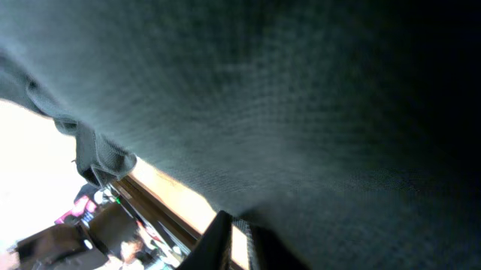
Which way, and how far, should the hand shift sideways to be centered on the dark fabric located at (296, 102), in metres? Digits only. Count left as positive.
-0.013
